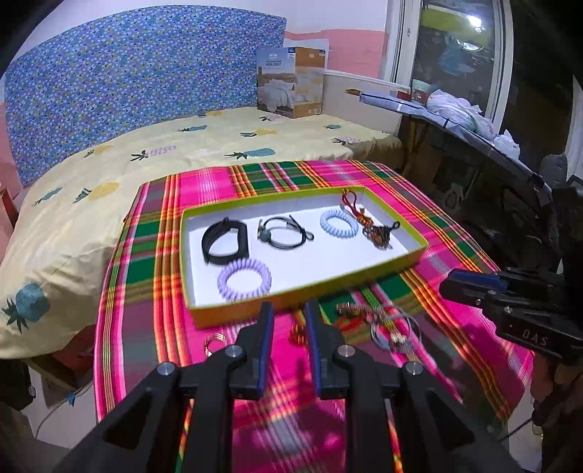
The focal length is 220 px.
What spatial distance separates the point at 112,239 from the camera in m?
0.360

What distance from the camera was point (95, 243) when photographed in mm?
339

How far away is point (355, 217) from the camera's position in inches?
12.82

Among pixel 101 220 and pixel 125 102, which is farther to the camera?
pixel 125 102

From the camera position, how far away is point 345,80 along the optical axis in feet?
3.808

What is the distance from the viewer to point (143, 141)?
32.72 inches

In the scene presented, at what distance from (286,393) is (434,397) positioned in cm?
12.7

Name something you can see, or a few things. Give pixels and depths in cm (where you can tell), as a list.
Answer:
- pale blue coil [339, 224]: 30.7 cm
- red tasselled charm [363, 218]: 31.0 cm
- shallow tray [386, 270]: 23.3 cm
- bed [204, 146]: 76.3 cm
- black cord bracelet [286, 233]
- black band [226, 242]

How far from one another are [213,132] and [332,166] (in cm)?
74.8

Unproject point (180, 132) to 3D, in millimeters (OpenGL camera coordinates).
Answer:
(-545, 595, -929)

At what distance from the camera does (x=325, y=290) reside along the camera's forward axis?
0.676ft

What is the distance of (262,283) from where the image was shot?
0.705 feet

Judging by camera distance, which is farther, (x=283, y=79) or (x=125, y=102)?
(x=283, y=79)

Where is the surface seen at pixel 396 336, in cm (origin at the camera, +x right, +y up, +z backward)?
(10.0, -8.0, -18.0)

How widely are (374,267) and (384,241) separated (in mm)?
76

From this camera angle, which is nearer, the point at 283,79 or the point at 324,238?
the point at 324,238

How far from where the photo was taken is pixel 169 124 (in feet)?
3.349

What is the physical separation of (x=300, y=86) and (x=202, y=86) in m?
0.635
